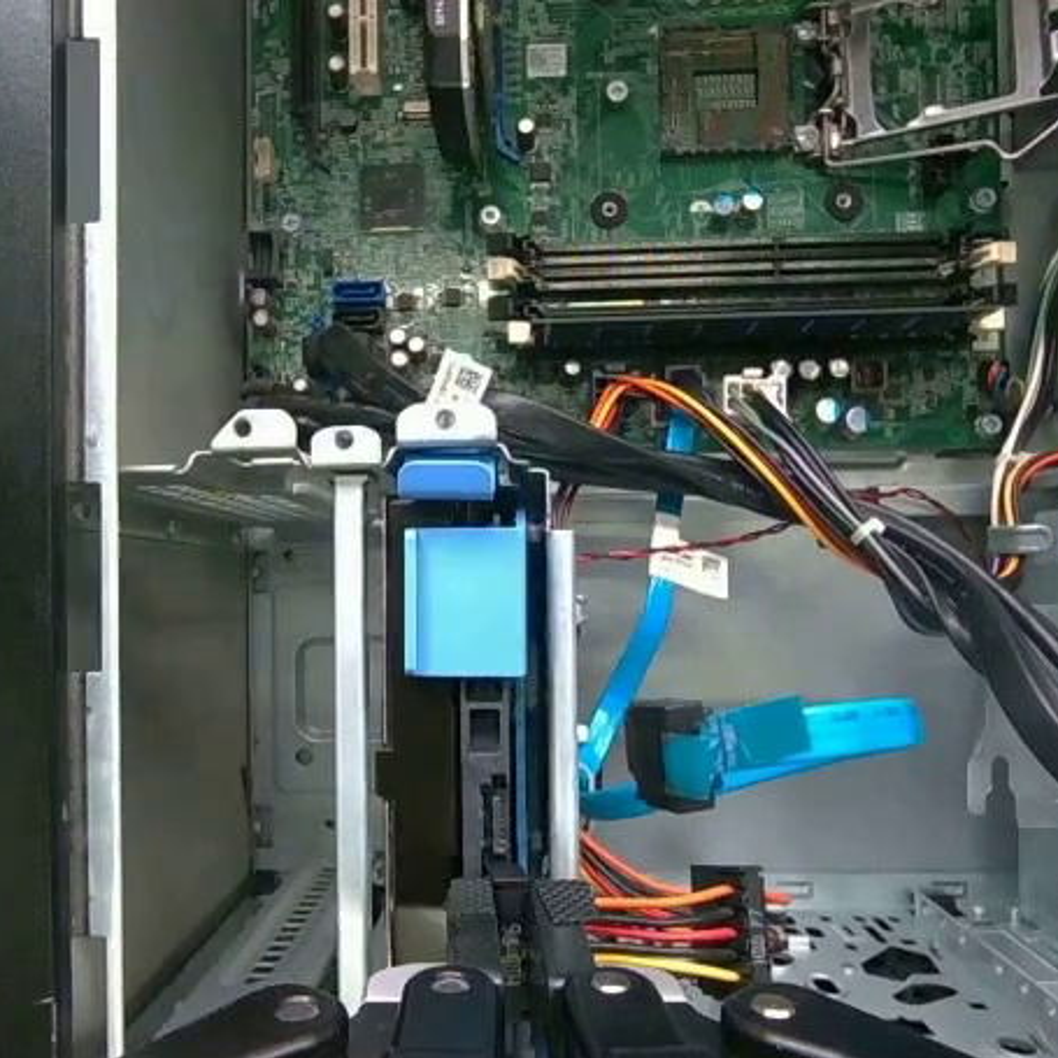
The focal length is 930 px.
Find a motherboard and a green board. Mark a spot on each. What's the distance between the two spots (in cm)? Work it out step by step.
Motherboard: pixel (566, 191), depth ≈ 30.2 cm
Green board: pixel (566, 47), depth ≈ 30.4 cm
Offset in the image plane ≈ 4.9 cm
Depth offset = 30.4 − 30.2 = 0.2 cm
Distance = √(offset in the image plane² + depth offset²) = √(4.9² + 0.2²) = 4.9 cm
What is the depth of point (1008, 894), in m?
0.300
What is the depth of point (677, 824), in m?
0.314
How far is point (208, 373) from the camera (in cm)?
26.3
